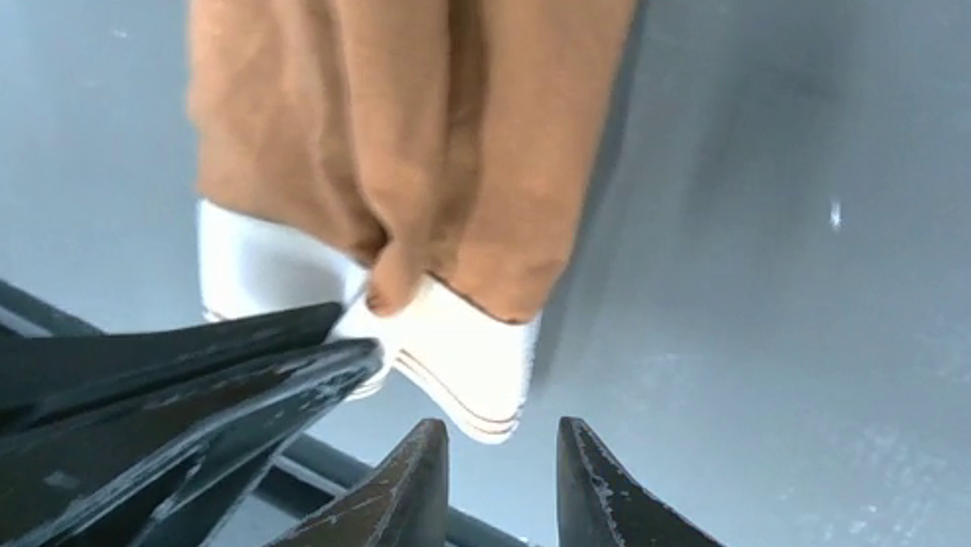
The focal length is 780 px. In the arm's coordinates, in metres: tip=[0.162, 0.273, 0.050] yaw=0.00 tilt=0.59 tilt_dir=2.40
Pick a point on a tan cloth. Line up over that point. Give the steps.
Tan cloth: at (409, 26)
Where the gripper would land: (582, 341)
Error right in the image: about -0.025 m
Error up in the image: about 0.071 m
Image right, in the arm's axes = (cos(yaw), sin(yaw)) = (cos(0.00), sin(0.00)) = (1.000, 0.000)
Image up, in the arm's axes = (-sin(yaw), cos(yaw)) = (0.000, 1.000)
Move = error right * image right + error up * image up = -0.025 * (1.000, 0.000) + 0.071 * (0.000, 1.000) = (-0.025, 0.071) m
Goal = tip + move = (0.162, 0.273) + (-0.025, 0.071) = (0.137, 0.344) m
Length of the move = sqrt((-0.025)^2 + 0.071^2) = 0.075 m
Lined up before the move (within 0.02 m)? 0.075 >= 0.02, so no
